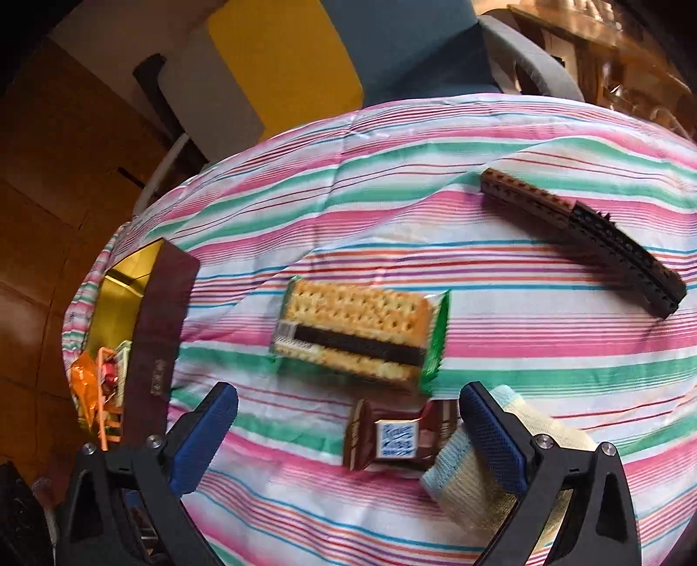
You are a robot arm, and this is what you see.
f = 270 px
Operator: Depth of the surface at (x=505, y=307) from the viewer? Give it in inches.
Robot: Approximately 5.1 inches.
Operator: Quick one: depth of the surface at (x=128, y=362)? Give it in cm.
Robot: Approximately 17.3 centimetres.
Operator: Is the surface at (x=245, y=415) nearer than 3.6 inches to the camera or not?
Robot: Nope.
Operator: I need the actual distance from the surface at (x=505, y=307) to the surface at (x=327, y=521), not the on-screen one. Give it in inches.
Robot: Approximately 6.3 inches.
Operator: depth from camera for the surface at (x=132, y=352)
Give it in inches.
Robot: Approximately 7.0 inches.
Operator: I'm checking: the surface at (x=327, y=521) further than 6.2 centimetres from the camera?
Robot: Yep.
